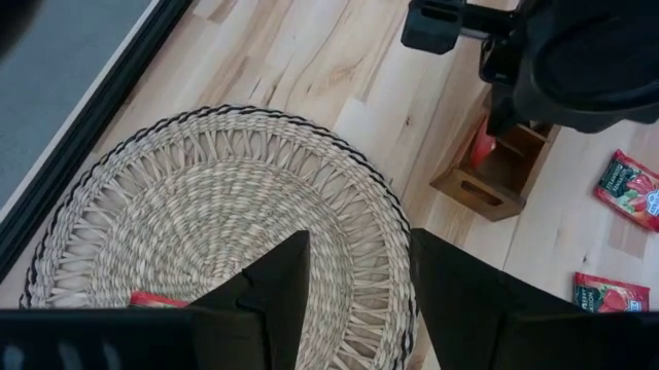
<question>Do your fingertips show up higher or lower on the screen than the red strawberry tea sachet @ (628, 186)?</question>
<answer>In the 2D image, the fingertips appear lower than the red strawberry tea sachet @ (628, 186).</answer>
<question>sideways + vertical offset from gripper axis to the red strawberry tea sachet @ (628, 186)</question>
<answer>It's 30.5 cm right and 6.3 cm down in the gripper's frame.</answer>
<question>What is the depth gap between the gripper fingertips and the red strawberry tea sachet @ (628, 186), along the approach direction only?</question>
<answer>Roughly 23.5 cm.</answer>
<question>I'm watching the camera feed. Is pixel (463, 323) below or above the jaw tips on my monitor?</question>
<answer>In the photo, pixel (463, 323) is below the jaw tips.</answer>
